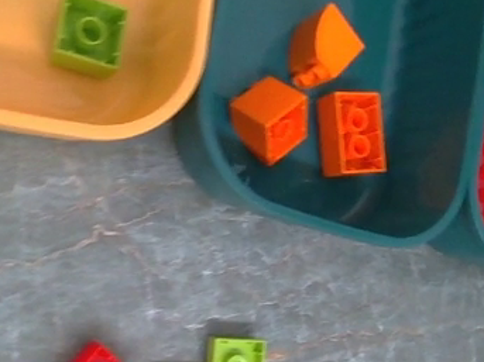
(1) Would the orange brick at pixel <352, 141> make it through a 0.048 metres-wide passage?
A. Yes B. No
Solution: A.
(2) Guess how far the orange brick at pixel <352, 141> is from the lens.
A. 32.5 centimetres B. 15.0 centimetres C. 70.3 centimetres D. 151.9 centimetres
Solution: A.
